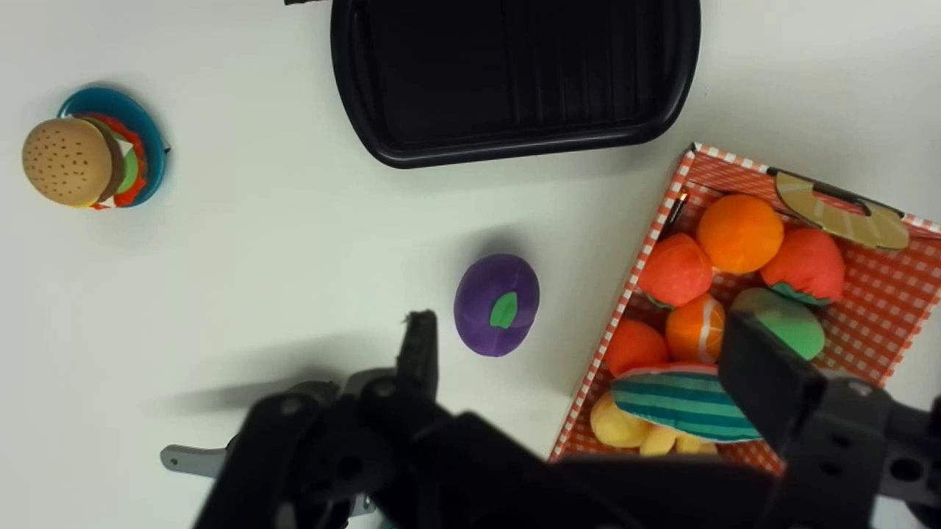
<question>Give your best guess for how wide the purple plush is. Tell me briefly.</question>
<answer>Looks like 62 mm.</answer>
